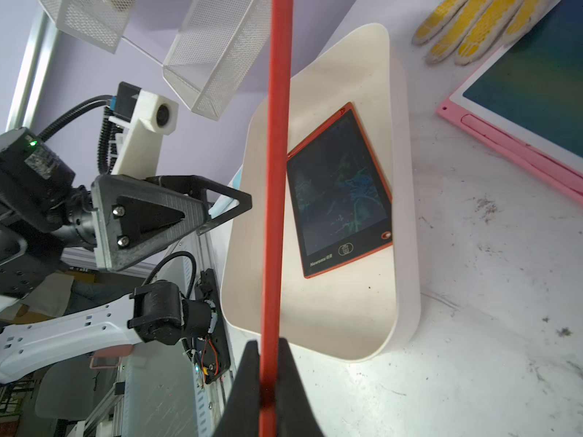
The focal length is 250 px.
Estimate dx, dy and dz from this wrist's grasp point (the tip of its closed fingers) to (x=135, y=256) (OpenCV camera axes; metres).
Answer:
(-0.107, -0.022, 0.077)

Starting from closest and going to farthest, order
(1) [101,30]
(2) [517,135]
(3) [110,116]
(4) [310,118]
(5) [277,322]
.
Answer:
(5) [277,322], (3) [110,116], (2) [517,135], (1) [101,30], (4) [310,118]

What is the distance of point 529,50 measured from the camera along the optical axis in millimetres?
262

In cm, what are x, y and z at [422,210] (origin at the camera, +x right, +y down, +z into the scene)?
(14.1, -0.8, 28.7)

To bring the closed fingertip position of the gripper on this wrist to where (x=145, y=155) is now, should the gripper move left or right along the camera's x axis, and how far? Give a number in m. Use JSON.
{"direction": "left", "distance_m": 0.125}

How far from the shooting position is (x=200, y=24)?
400mm

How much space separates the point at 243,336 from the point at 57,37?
0.54 m

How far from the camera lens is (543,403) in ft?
0.65

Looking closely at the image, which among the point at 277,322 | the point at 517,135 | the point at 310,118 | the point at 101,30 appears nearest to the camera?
the point at 277,322

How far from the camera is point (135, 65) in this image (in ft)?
1.35

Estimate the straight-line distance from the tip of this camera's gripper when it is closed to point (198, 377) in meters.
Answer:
0.46

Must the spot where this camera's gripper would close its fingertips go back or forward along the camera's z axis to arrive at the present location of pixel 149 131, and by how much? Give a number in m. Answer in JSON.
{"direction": "forward", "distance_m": 0.118}

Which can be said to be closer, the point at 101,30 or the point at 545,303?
the point at 545,303

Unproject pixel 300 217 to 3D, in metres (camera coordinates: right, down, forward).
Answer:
(0.013, -0.002, 0.397)

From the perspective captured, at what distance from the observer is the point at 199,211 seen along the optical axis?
18.1cm

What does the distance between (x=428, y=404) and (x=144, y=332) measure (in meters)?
0.38

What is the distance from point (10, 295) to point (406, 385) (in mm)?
436

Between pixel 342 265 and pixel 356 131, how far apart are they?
0.593 ft

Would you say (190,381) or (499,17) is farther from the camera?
(190,381)

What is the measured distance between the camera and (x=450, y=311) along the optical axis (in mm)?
246

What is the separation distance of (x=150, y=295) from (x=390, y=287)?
36.8 cm

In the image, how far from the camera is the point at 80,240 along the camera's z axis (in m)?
0.23

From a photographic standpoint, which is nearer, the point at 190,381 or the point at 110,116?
the point at 110,116

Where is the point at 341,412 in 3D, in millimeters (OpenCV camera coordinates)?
(53, 197, 280)

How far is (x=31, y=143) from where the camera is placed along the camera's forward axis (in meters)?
0.18

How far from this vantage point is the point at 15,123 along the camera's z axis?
14.85 inches

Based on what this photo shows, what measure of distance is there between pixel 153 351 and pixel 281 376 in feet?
2.35
